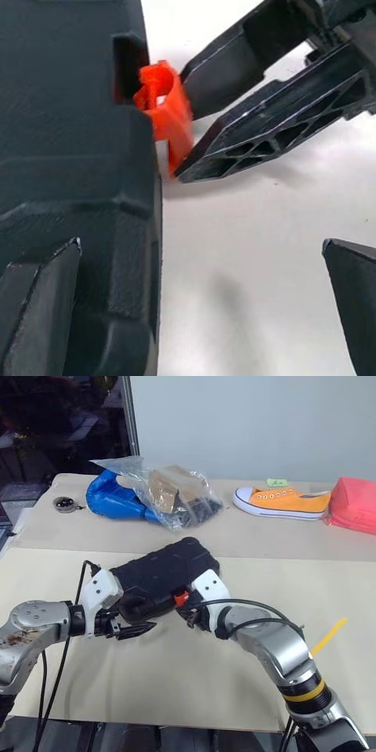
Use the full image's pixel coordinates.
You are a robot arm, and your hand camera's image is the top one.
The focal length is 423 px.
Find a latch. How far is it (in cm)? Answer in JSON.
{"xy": [160, 113], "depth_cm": 15.1}
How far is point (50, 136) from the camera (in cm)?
12.5
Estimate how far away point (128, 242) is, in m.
0.11
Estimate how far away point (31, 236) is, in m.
0.11
